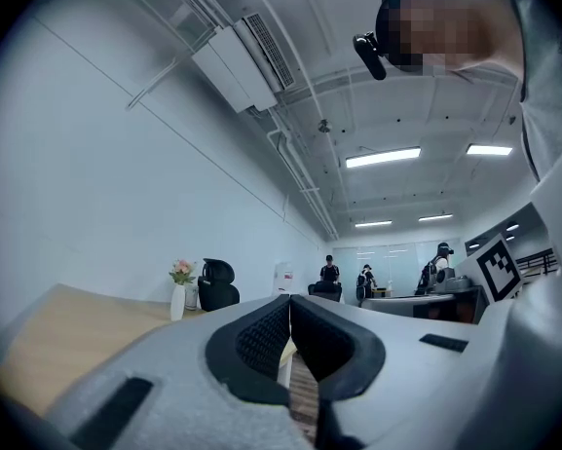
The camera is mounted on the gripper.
[request] how far away is the surface at (209,187) from the surface at (188,220)
[reply] about 1.4 ft
[request] what depth is the surface at (402,133) at
[reply] about 6.8 ft
[request] Between the surface at (177,232) and the surface at (254,221), what's closest to the camera?
[reply] the surface at (177,232)
[request] Work out which of the surface at (209,187) and the surface at (256,129) is closer to the camera.
[reply] the surface at (209,187)
[request] Estimate the camera's range to the surface at (300,221).
[reply] about 11.6 ft
[request] Give the depth of the surface at (188,220) relative to the camera.
[reply] about 3.9 ft
